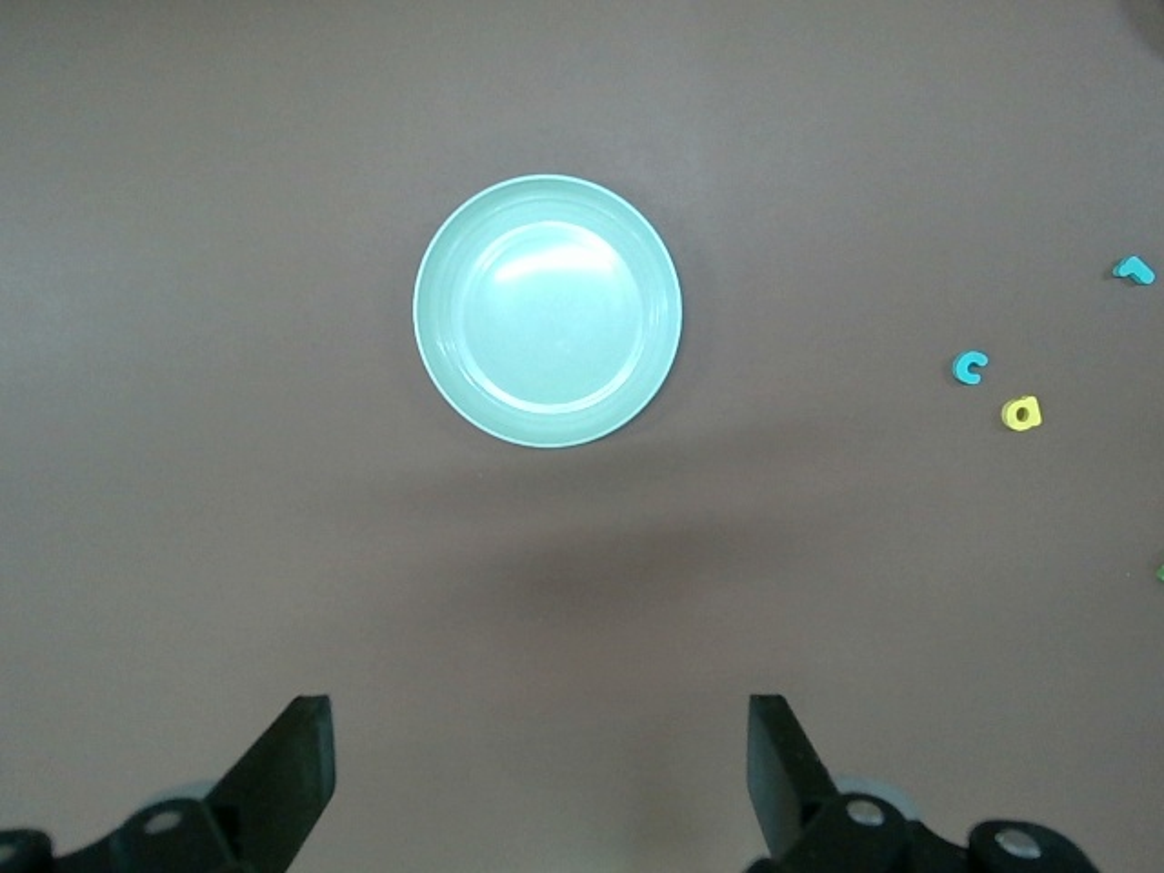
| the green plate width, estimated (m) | 0.198 |
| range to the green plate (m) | 0.535 |
